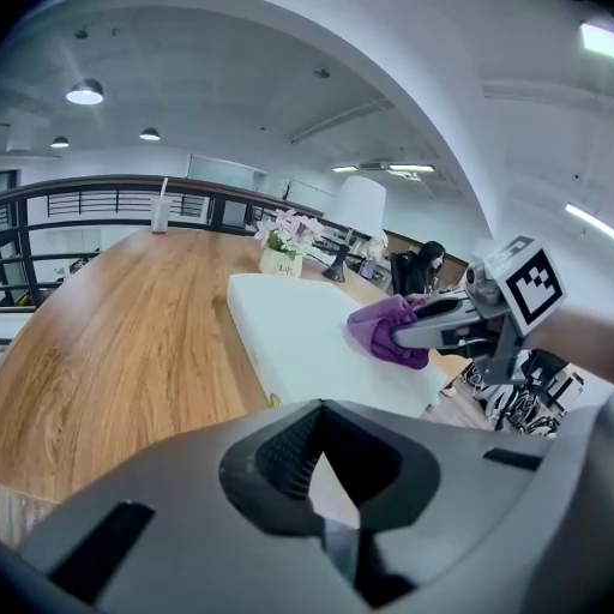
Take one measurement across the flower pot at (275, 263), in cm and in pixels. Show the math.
Real size: about 11.8 cm
Edges: (261, 259), (300, 269)
Size in the image = sqrt((300 - 261)^2 + (269 - 259)^2) = 40 px
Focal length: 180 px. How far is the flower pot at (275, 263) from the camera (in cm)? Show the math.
Depth = focal length * real size / size in the image = 180 * 11.8 / 40 = 53.1 cm
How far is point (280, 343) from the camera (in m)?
0.197
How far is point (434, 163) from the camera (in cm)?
286.3
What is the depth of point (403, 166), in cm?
317.2
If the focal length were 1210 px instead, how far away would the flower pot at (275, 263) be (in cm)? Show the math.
Depth = focal length * real size / size in the image = 1210 * 11.8 / 40 = 356.9 cm
